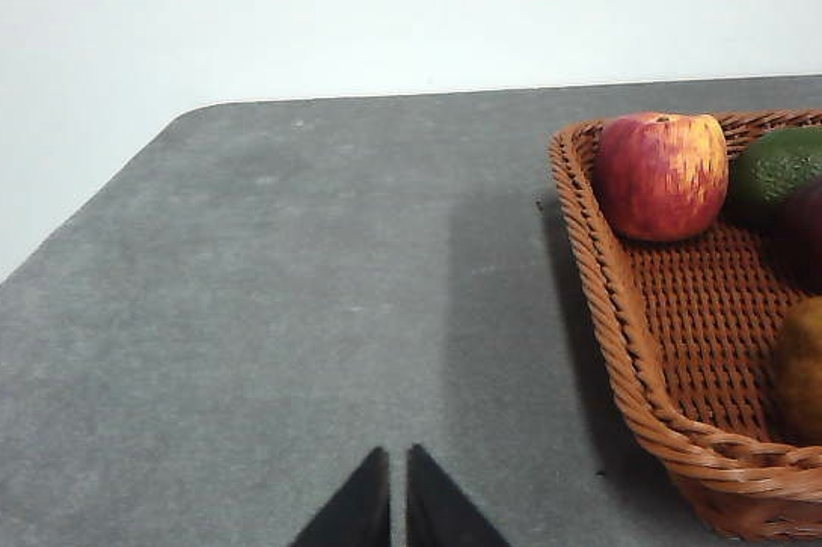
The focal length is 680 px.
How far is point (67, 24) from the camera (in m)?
0.695
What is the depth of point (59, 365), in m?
0.353
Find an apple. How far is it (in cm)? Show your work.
Position in the image: (661, 177)
Edges: (660, 113), (660, 240)
Size in the image = 240 - 113 = 127 px
Actual size: about 6.7 cm
Distance from the camera = focal length * actual size / size in the image = 680 * 6.7 / 127 = 35.9 cm
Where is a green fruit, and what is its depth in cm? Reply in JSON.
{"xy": [785, 158], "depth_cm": 36.6}
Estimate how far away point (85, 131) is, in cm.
74.8
